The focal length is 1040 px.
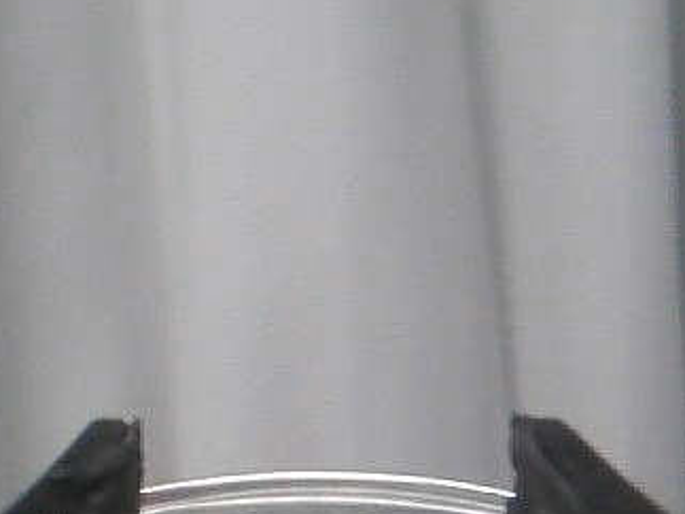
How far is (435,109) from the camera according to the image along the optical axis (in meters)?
0.532

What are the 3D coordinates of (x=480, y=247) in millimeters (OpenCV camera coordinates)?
(74, -5, 559)

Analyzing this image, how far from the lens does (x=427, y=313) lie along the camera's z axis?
0.551m

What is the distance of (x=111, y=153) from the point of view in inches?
20.54

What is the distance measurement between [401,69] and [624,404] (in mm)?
236

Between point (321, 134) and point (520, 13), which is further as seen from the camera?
point (520, 13)

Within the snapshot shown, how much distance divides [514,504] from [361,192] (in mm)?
413

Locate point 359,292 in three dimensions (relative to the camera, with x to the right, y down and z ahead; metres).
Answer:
(0.009, 0.018, 0.538)

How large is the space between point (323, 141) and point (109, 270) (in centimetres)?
12.8

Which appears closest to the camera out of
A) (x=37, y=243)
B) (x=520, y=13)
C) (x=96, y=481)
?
(x=96, y=481)

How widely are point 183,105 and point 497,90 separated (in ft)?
0.559

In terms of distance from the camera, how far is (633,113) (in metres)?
0.568

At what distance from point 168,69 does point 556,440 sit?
437mm

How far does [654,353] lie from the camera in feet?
1.969

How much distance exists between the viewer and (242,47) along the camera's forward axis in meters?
0.507

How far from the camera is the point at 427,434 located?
1.861 feet

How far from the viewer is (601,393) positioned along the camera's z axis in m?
0.599

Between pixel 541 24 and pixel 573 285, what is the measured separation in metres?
0.144

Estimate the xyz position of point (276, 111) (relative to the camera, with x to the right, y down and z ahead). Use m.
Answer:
(-0.032, -0.072, 0.513)

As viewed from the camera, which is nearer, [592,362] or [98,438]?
[98,438]

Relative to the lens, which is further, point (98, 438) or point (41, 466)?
point (41, 466)

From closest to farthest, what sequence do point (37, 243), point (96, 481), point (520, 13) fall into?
point (96, 481) → point (37, 243) → point (520, 13)

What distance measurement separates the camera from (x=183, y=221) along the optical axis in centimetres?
53.2
